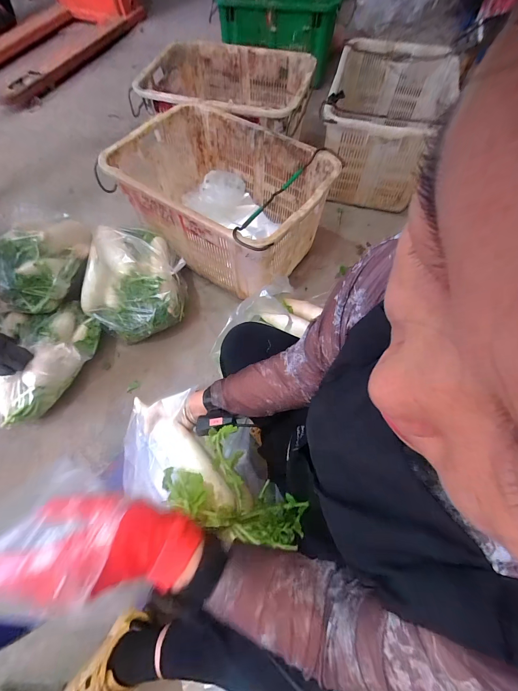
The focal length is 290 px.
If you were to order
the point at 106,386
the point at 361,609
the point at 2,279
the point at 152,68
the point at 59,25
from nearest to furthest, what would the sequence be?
the point at 361,609 < the point at 2,279 < the point at 106,386 < the point at 152,68 < the point at 59,25

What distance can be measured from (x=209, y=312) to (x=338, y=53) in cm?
165.7

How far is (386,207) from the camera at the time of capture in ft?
4.099

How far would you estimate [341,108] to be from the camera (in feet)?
3.342

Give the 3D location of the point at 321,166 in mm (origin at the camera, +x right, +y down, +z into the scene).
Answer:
(200, -568, 923)

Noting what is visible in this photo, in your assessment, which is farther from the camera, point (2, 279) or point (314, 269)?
point (314, 269)

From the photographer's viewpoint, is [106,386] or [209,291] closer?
[106,386]

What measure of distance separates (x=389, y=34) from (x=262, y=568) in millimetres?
2485

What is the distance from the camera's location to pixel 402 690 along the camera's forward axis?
21.2 centimetres

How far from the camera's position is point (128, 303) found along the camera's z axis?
886 mm

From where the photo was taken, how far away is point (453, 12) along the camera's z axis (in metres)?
1.580

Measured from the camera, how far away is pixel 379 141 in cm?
102.5

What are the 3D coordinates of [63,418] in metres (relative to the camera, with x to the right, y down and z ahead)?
(-0.597, 0.224, 0.888)

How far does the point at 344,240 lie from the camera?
3.957 ft

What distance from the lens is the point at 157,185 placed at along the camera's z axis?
1.120 m

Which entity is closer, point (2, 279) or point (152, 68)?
point (2, 279)

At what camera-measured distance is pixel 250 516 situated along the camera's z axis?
0.468 metres

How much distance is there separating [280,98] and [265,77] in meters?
0.116

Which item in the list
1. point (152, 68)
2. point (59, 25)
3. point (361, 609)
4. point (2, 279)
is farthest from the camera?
point (59, 25)

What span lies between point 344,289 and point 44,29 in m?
2.815

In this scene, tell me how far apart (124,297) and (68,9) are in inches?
87.15

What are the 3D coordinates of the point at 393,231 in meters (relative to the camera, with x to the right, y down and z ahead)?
(0.568, -0.481, 1.227)

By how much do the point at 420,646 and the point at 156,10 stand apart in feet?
9.875
